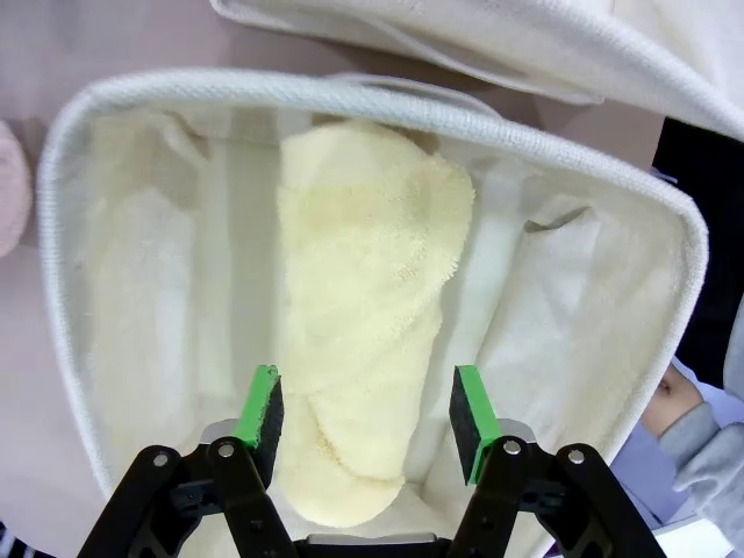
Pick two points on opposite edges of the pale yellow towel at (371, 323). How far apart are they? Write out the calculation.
Physical size ~ 6.5 cm
Opposite edges: (280, 323), (440, 324)
Size in the image = sqrt((440 - 280)**2 + (324 - 323)**2) = 160 px
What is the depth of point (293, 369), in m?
0.172
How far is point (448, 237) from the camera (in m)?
0.147
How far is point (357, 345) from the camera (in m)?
0.160
